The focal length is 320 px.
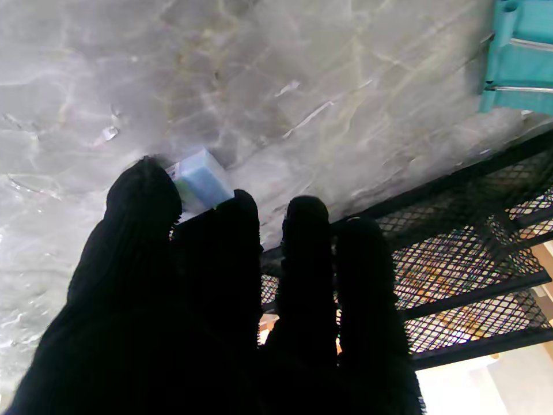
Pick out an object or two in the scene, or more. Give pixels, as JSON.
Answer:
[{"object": "eraser", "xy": [201, 184]}]

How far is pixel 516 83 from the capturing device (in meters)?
0.119

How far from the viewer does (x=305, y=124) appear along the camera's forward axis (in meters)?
0.119

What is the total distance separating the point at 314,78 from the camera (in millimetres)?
101

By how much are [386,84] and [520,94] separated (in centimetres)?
5.0

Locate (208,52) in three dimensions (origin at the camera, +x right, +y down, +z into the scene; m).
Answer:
(-0.018, -0.040, 0.081)

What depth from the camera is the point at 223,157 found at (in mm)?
120

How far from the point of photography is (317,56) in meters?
0.094

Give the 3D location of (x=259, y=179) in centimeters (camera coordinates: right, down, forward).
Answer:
(-0.8, -1.3, 14.3)

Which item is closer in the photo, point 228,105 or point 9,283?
point 228,105

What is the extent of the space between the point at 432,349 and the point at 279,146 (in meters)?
0.187

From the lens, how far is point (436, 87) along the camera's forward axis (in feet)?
0.406

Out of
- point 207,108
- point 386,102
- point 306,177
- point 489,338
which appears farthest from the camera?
point 489,338

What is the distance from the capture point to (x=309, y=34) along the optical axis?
0.284 feet

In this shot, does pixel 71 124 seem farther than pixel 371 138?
No

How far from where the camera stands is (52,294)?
194 millimetres

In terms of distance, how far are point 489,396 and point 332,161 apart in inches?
16.34

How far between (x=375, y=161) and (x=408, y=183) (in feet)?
0.154
